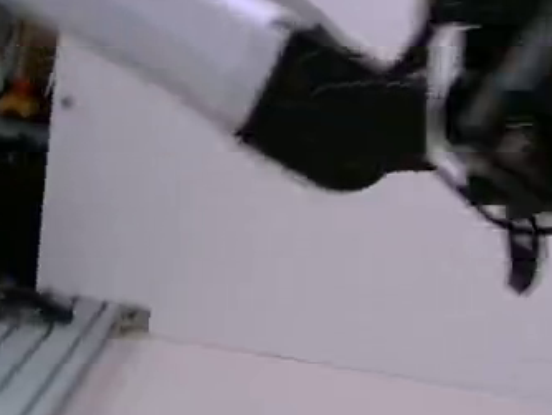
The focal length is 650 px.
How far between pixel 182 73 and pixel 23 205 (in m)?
1.597

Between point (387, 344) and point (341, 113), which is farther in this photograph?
point (387, 344)

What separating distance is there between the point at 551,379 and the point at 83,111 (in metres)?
0.734

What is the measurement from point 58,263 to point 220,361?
0.829 ft

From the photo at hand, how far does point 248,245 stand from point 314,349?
0.572 ft

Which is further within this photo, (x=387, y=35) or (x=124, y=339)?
(x=124, y=339)

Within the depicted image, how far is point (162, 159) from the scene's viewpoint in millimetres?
840

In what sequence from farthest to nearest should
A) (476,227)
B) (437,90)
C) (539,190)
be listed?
(476,227), (437,90), (539,190)

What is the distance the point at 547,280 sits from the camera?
2.822 ft

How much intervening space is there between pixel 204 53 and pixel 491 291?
2.303ft

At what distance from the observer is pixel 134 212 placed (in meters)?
0.858

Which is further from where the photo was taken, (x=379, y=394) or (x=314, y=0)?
(x=379, y=394)

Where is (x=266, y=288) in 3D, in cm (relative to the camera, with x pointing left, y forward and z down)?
(1.1, 87.5, 10.9)

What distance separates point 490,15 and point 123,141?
0.667m

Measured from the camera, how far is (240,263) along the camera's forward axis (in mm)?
868

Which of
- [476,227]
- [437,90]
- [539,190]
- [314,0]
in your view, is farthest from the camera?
[476,227]

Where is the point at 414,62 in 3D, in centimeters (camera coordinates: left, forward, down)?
(-5.4, 25.3, -5.7)

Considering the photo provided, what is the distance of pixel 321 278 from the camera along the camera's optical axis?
0.869m

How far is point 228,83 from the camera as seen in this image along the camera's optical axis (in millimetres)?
269

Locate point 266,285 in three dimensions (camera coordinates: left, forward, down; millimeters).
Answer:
(11, 874, 104)

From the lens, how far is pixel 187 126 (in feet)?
2.715

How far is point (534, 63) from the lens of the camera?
176 mm

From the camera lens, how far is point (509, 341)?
0.884m
